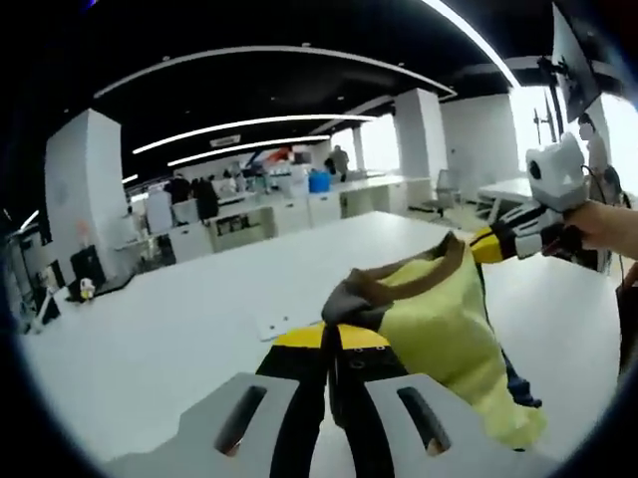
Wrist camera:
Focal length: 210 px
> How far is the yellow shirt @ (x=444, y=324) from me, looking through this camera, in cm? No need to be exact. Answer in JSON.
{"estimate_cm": 14}
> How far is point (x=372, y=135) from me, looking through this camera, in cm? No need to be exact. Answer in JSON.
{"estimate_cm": 533}
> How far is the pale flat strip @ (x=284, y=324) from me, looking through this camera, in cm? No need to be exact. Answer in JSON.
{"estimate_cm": 37}
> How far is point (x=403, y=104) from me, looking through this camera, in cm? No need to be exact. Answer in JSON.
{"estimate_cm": 355}
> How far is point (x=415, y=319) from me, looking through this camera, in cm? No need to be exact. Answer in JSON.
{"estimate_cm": 14}
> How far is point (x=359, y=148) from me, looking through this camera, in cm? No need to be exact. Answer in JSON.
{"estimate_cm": 575}
